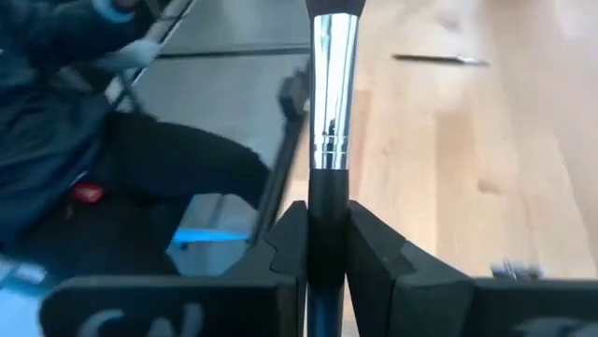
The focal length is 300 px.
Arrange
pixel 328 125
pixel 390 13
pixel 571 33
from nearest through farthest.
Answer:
pixel 328 125 → pixel 571 33 → pixel 390 13

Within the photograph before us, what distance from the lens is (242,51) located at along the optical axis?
89.95 inches

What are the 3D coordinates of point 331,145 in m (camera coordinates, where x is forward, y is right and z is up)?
(0.090, 0.010, 0.007)

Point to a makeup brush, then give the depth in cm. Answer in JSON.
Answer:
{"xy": [334, 94], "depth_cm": 8.8}

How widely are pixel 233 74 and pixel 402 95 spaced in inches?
74.30

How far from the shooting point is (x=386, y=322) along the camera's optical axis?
6.7 cm

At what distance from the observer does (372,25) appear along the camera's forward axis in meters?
0.573

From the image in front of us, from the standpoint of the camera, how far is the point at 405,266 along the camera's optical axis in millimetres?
63

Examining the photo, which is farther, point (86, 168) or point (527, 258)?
point (86, 168)

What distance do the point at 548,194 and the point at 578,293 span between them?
1.267 ft

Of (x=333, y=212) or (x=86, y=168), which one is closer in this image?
(x=333, y=212)

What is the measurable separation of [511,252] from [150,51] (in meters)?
0.864

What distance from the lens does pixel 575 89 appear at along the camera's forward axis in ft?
1.313

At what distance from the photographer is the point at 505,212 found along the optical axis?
332 millimetres

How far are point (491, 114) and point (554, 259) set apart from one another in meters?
0.196

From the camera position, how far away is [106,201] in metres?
0.655

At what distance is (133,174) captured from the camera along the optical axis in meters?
0.706

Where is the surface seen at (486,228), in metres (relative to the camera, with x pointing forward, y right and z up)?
(0.327, 0.205, -0.065)
